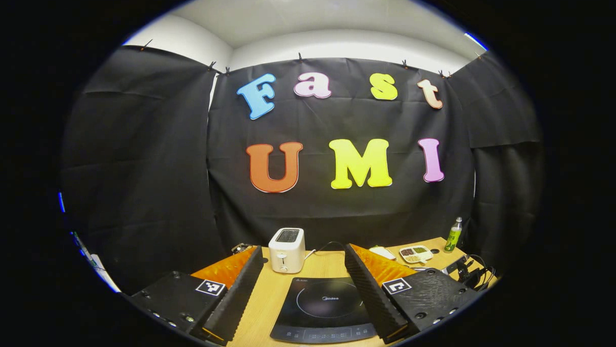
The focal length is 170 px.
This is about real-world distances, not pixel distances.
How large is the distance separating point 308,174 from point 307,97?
1.667 feet

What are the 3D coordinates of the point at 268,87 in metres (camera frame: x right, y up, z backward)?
(-0.243, 0.609, -0.864)

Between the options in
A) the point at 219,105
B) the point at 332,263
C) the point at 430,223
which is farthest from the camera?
the point at 219,105

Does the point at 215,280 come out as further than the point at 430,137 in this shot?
No

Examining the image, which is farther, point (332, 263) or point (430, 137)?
point (430, 137)

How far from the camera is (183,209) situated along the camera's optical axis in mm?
624

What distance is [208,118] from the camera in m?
0.858

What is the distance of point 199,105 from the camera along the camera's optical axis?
28.88 inches

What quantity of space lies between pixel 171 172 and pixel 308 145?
0.735 metres

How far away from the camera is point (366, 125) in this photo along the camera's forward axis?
0.825 metres

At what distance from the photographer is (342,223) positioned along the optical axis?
78.8 cm

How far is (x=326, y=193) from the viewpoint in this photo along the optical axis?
32.09 inches

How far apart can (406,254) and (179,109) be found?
140.8cm

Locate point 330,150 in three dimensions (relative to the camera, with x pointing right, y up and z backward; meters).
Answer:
(0.118, 0.137, -0.835)

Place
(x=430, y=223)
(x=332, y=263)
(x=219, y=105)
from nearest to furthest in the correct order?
(x=332, y=263) < (x=430, y=223) < (x=219, y=105)

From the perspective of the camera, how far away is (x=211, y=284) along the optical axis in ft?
0.199

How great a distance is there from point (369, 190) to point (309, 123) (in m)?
0.517

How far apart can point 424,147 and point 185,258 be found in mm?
1488

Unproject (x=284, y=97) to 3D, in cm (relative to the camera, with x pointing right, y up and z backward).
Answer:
(-13.5, 51.2, -86.0)

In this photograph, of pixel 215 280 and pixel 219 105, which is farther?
pixel 219 105

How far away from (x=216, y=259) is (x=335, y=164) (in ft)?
3.084

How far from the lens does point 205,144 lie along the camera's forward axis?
802 millimetres

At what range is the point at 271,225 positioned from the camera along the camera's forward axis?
0.815 metres
